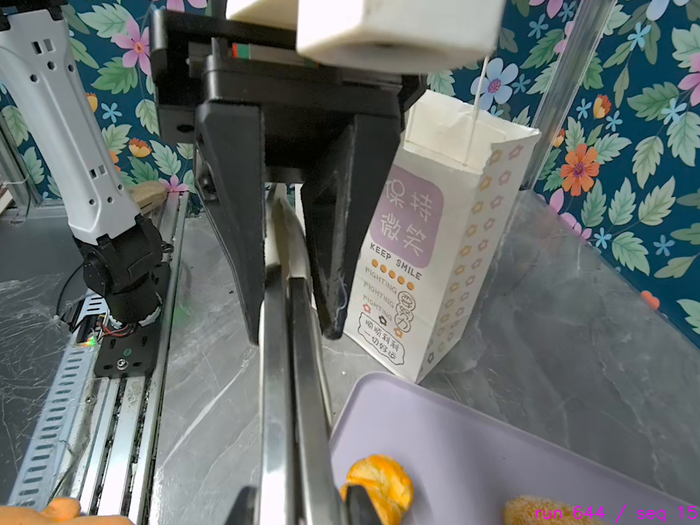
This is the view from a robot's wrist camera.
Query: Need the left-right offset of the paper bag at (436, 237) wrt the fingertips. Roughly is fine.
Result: Right by 12 cm.
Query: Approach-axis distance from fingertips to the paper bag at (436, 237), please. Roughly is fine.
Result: 26 cm.
